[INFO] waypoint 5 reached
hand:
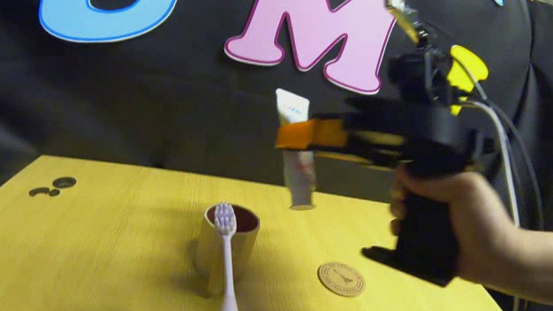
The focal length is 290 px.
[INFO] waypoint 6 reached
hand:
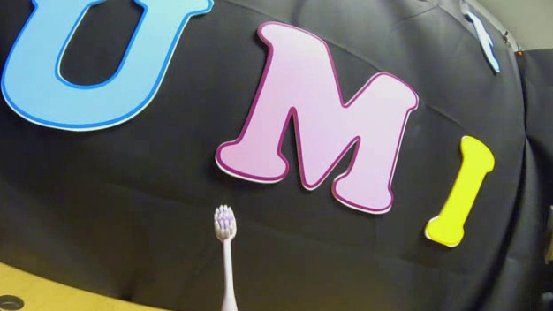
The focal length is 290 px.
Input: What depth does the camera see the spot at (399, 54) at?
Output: It's roughly 53.2 centimeters from the lens.
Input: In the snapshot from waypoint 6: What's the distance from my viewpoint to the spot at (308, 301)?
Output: Roughly 50.6 centimeters from the viewpoint.
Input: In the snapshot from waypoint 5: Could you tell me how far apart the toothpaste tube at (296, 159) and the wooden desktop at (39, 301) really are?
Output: roughly 35.4 centimeters
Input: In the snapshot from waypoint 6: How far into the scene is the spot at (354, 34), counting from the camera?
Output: Roughly 49.3 centimeters.
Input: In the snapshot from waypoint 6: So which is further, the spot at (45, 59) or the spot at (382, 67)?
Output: My answer is the spot at (382, 67).
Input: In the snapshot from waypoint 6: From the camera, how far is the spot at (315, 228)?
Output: Roughly 48.9 centimeters from the viewpoint.
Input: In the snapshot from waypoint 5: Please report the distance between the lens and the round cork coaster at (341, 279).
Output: The round cork coaster at (341, 279) sits about 41.8 centimeters away.
